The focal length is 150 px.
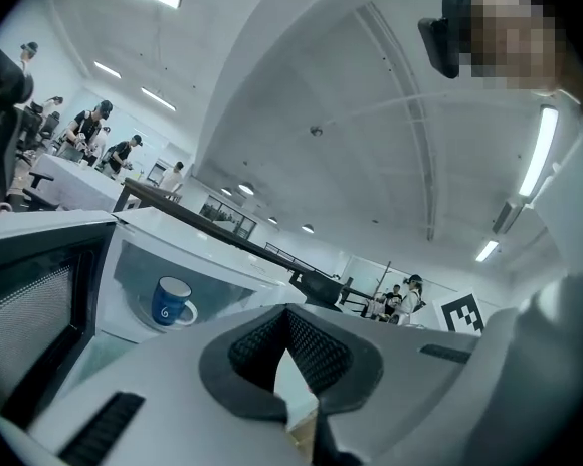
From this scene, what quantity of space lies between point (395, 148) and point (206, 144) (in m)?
3.417

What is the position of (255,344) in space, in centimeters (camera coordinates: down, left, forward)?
(6.3, 1.9, 7.2)

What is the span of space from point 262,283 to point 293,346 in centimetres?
24.7

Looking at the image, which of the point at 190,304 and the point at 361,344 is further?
the point at 190,304

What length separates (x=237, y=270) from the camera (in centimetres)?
28.9

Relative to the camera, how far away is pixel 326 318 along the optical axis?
0.084m

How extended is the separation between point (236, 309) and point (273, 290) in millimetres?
116

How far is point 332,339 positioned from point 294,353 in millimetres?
45

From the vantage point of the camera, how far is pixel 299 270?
4.911ft

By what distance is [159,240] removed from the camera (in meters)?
0.196

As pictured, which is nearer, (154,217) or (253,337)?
(253,337)

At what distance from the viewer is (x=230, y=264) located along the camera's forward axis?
0.949 feet

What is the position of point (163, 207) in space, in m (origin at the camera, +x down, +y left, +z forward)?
(-0.159, 0.780, 0.745)

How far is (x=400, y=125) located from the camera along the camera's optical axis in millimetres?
1743

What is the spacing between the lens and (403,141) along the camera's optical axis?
6.476ft

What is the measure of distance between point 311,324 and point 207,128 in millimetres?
2712

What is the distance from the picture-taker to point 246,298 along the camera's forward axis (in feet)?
1.114

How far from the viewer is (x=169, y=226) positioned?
0.289 metres

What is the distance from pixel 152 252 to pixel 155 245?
14mm

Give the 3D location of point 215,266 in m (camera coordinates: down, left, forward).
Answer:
(0.064, 0.142, 0.261)
